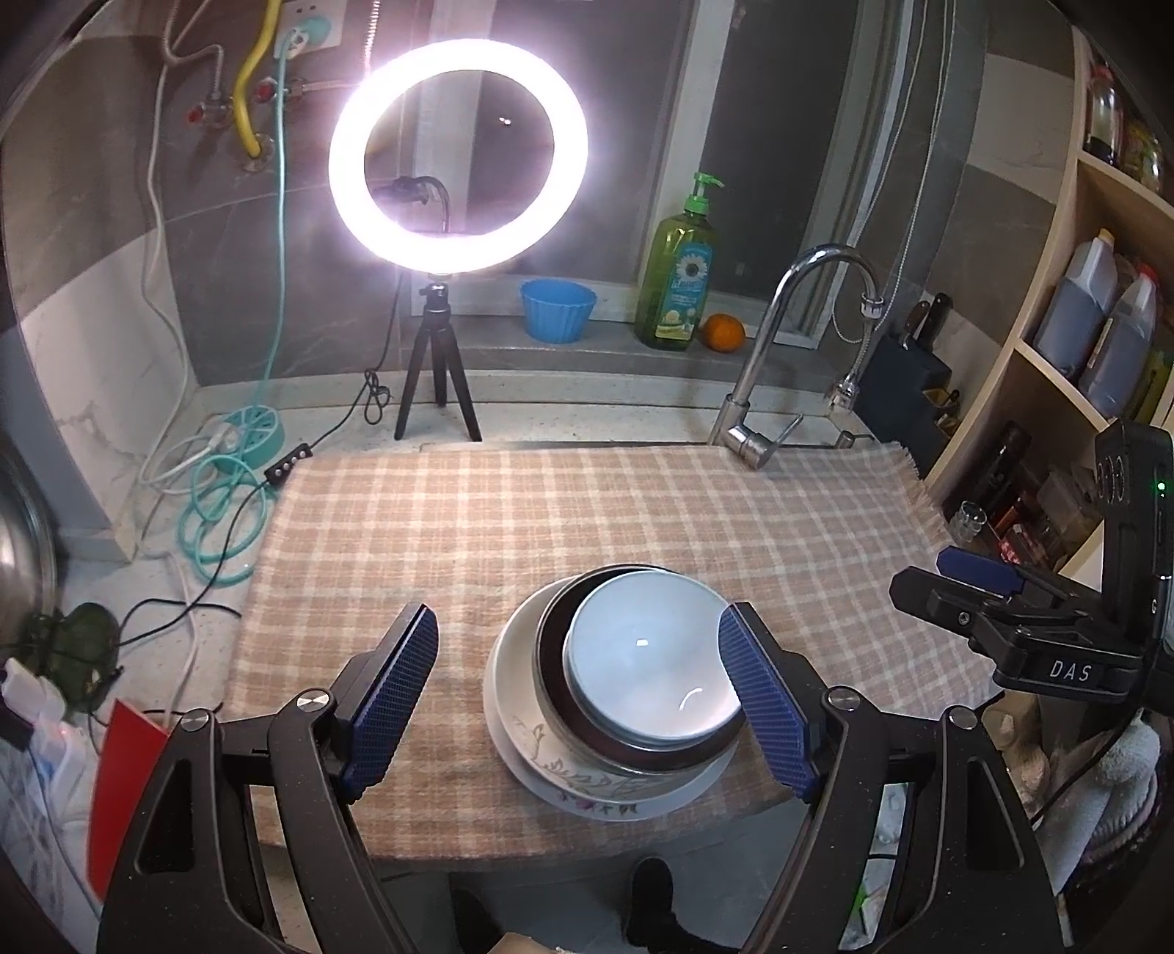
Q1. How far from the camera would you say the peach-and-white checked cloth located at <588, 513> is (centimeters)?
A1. 46.9 centimeters

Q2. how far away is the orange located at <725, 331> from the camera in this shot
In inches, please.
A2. 26.5 inches

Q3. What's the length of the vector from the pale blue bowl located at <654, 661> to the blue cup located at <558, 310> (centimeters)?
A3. 48.5 centimeters

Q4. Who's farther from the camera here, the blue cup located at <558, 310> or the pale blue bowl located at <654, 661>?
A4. the blue cup

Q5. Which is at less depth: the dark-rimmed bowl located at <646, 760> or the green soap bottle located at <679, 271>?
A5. the dark-rimmed bowl

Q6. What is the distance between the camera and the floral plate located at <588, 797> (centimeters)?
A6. 22.6 centimeters

